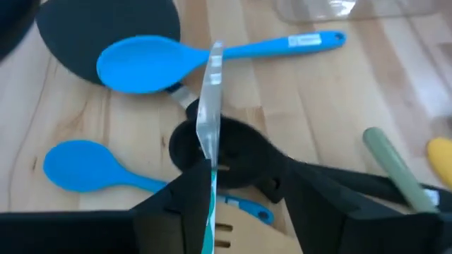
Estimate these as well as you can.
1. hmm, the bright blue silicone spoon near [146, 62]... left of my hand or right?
left
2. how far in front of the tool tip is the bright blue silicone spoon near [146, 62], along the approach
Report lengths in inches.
About 5.4 inches, forward only.
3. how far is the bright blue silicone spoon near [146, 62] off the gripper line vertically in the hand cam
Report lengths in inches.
Offset is 1.6 inches up.
